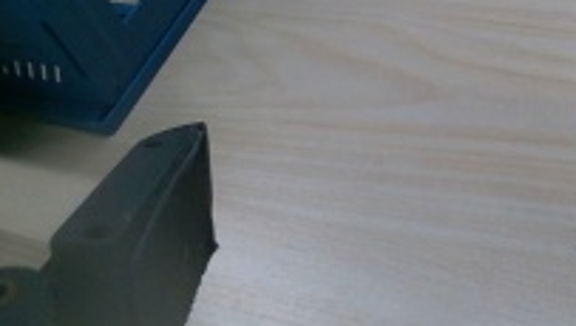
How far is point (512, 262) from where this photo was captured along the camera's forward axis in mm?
153

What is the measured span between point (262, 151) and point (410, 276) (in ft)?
0.210

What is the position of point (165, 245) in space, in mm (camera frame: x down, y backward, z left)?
(10, -81, 15)

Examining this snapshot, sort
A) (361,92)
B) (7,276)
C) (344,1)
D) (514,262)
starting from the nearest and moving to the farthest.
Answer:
(7,276)
(514,262)
(361,92)
(344,1)

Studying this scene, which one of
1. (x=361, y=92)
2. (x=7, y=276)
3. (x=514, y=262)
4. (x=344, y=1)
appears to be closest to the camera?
(x=7, y=276)

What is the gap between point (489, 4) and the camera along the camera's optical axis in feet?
0.679

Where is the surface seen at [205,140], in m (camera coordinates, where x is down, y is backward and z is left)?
(-0.004, -0.098, 0.013)

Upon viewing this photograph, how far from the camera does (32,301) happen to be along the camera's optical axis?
0.065 meters

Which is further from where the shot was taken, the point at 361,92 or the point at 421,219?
the point at 361,92

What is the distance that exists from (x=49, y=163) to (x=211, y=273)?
8.1cm

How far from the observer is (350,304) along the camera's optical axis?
160mm

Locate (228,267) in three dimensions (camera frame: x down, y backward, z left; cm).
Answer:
(2.9, -17.7, 1.6)

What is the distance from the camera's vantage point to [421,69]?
199mm

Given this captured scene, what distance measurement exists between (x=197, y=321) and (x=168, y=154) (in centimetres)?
9.1

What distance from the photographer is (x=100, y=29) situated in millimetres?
205

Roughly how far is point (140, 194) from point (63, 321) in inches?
0.66

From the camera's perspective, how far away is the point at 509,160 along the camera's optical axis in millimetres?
170

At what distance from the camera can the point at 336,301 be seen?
0.162m

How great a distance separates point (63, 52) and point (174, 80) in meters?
0.041

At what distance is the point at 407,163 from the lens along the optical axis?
180mm

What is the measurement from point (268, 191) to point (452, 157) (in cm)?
5.6

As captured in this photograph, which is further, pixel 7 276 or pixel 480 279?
pixel 480 279

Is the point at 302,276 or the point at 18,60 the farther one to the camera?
the point at 18,60
